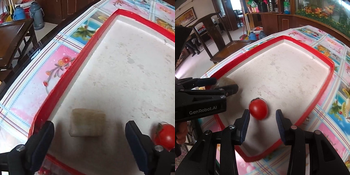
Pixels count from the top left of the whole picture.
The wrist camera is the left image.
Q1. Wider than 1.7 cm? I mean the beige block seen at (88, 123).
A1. Yes.

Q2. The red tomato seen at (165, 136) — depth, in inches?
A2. 4.4

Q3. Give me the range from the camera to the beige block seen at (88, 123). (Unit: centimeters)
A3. 11.6

